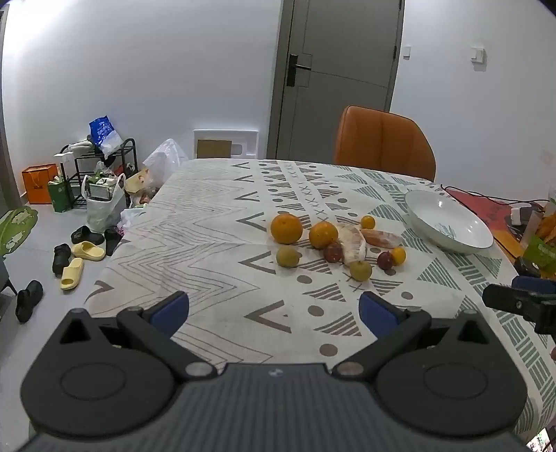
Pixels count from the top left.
To grasp the yellow-green fruit at (288, 256), what opening width is needed (meters)? Round it.
About 0.03 m, judging by the image.
Pick the nearer of the yellow-green fruit at (288, 256) and the black rack at (128, 146).
The yellow-green fruit is nearer the lens.
Give me the direct distance from the yellow-green fruit at (288, 256) to the white bowl at (450, 225). (in meters) Round it.
Best guess: 0.38 m.
